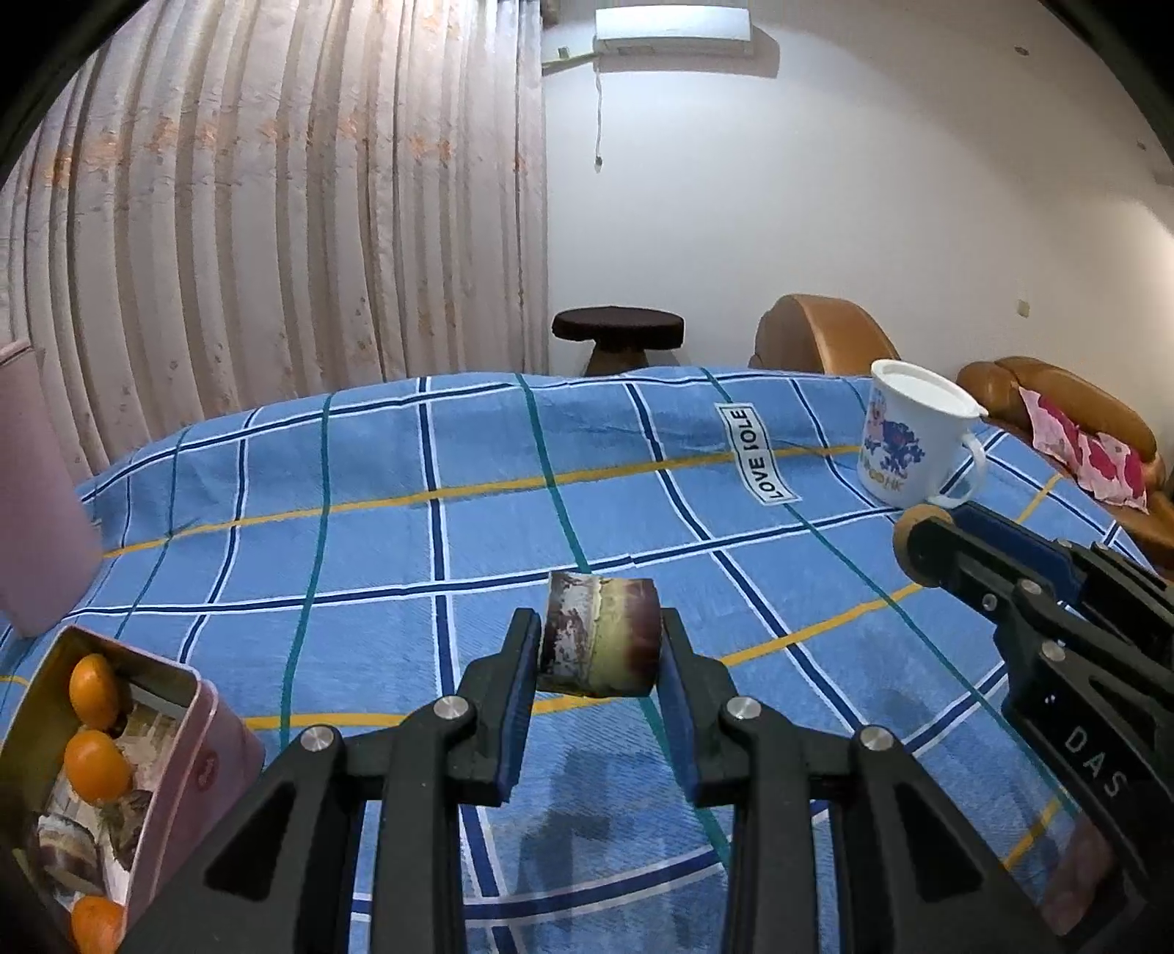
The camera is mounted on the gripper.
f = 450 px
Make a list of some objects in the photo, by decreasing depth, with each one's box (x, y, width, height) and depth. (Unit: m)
- dark brown stool: [552, 306, 133, 70], 1.902 m
- brown leather chair: [749, 294, 151, 81], 1.092 m
- white floral mug: [857, 360, 129, 149], 0.255 m

